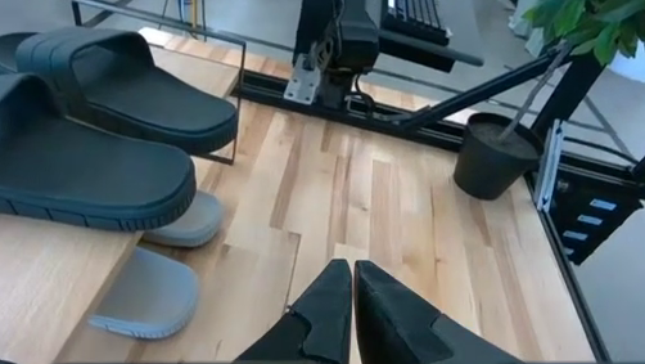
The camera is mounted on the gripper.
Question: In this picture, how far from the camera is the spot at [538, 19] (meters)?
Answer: ~0.489 meters

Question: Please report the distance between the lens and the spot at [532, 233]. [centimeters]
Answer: ~62.6 centimeters

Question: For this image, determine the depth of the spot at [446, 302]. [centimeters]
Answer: ~48.8 centimeters

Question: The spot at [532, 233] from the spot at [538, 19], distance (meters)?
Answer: ~0.304 meters

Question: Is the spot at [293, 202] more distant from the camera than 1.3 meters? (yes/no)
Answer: No

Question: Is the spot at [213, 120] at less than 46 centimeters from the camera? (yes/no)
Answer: Yes

